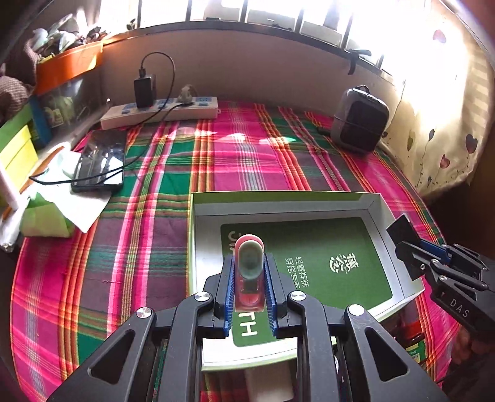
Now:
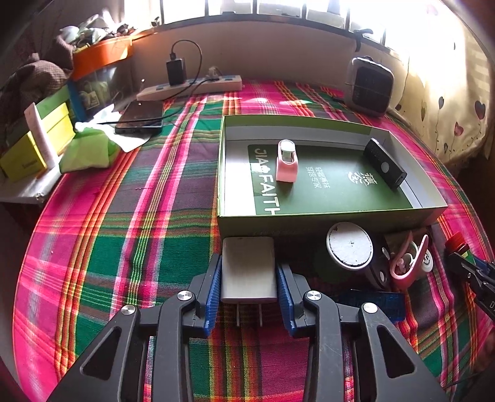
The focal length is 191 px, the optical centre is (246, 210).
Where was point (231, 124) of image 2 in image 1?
[201, 200]
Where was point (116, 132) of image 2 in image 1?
[73, 190]
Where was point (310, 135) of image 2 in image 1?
[293, 209]
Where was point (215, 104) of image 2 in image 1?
[185, 143]
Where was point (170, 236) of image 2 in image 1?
hidden
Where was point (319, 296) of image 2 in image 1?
on the gripper
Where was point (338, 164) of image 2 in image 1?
[320, 248]
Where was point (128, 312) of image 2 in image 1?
on the gripper
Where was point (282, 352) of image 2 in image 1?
out of view
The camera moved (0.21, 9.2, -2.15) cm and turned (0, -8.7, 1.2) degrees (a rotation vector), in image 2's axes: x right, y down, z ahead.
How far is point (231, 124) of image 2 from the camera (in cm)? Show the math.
In image 1: (201, 200)
Lens distortion: too large to triangulate
Estimated depth ≈ 20.6 cm
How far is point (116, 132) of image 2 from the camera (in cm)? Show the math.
In image 1: (73, 190)
Lens distortion: too large to triangulate
Estimated depth ≈ 21.1 cm
